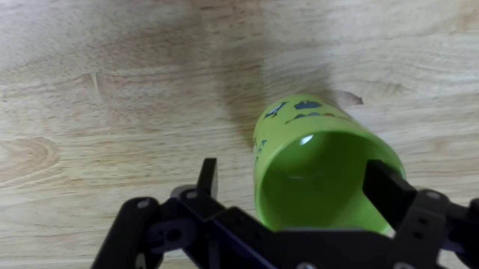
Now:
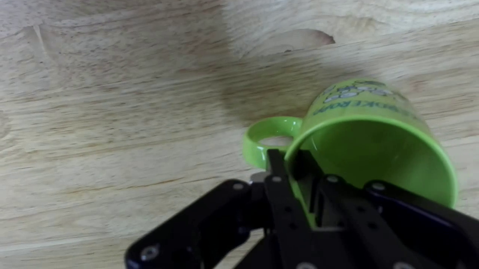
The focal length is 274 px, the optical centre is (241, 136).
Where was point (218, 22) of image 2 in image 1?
[256, 79]
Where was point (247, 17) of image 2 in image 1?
[283, 77]
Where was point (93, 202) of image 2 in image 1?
hidden
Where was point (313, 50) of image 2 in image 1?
[342, 109]
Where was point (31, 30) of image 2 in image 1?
[89, 77]
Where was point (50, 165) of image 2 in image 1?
[91, 192]
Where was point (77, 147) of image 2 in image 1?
[117, 178]
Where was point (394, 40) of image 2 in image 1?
[420, 104]
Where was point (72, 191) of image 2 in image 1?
[108, 216]
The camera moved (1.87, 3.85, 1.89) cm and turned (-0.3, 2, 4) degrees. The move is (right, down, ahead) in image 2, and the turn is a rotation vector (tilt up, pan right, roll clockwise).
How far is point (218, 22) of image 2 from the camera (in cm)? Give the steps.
In image 1: (256, 79)
Lens distortion: small
Without the rotation = (256, 79) rotated by (0.3, -2, -4) degrees = (242, 77)
Parallax in y = 77 - 22 = 55 px
Pixels from centre = 77 - 136 = -59 px
Depth = (focal length · move down - pixels from centre · move ahead) / parallax = (274 · 3.85 - (-59) · 1.89) / 55 = (1054.9 - (-111.51)) / 55 = 1166.41 / 55 = 21.2 cm
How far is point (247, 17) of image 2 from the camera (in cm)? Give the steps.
In image 1: (283, 77)
Lens distortion: small
Without the rotation = (283, 77) rotated by (0.3, -2, -4) degrees = (269, 73)
Parallax in y = 73 - 17 = 56 px
Pixels from centre = 73 - 136 = -63 px
Depth = (focal length · move down - pixels from centre · move ahead) / parallax = (274 · 3.85 - (-63) · 1.89) / 56 = (1054.9 - (-119.07)) / 56 = 1173.97 / 56 = 21.0 cm
